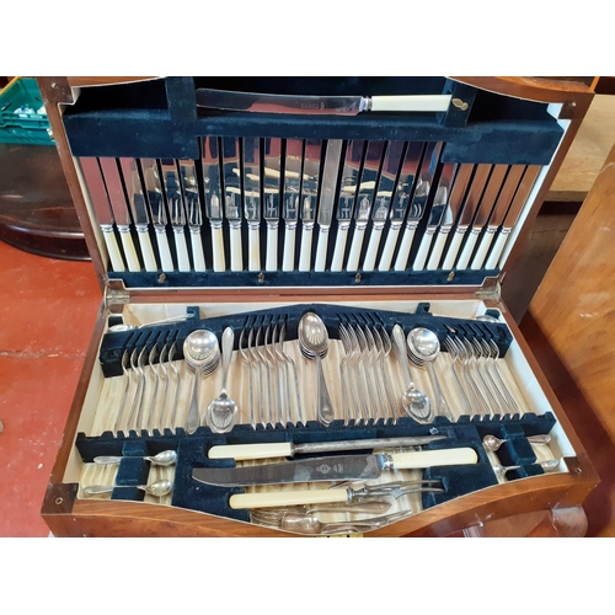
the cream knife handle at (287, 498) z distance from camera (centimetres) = 82.0
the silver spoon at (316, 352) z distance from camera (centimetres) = 97.7
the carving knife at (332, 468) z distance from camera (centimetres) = 83.6
